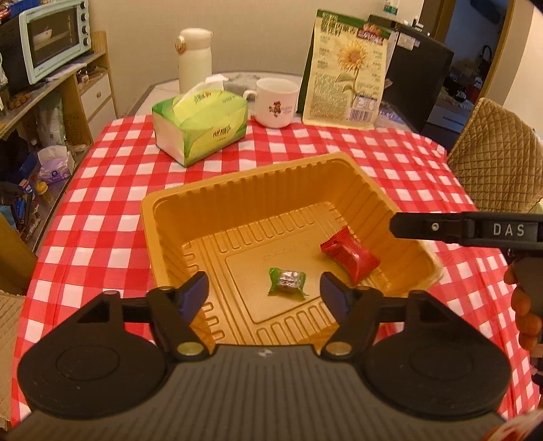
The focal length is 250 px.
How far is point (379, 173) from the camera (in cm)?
43.7
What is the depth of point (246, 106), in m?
0.40
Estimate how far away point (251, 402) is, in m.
0.04
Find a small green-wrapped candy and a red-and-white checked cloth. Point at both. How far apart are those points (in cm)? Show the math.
Small green-wrapped candy: at (289, 282), depth: about 25.8 cm
Red-and-white checked cloth: at (93, 248), depth: about 26.7 cm
Difference across the image: about 24.5 cm
Depth difference = 26.7 - 25.8 = 0.9 cm
Total distance = sqrt(difference across the image^2 + depth difference^2) = sqrt(24.5^2 + 0.9^2) = 24.5 cm
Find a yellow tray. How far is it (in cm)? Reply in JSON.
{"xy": [230, 227], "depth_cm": 31.2}
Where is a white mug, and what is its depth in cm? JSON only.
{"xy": [276, 95], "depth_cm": 42.9}
